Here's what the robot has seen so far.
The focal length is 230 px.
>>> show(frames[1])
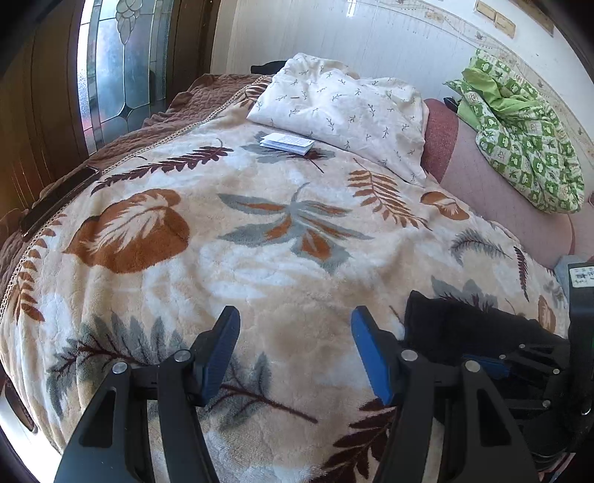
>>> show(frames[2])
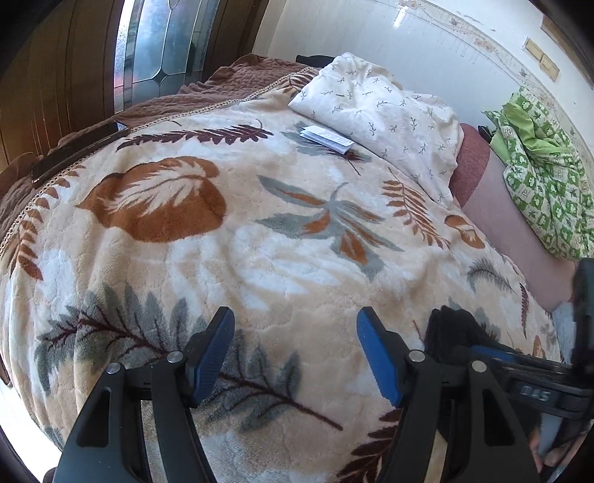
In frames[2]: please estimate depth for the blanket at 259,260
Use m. Estimated at 0.166m.
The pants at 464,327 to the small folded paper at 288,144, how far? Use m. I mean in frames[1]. Somewhere around 0.368m.
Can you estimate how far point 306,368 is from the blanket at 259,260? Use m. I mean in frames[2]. It comes to 0.083m.
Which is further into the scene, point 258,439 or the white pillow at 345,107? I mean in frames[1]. The white pillow at 345,107 is the more distant one.
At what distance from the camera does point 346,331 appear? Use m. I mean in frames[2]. It's about 0.138m away.
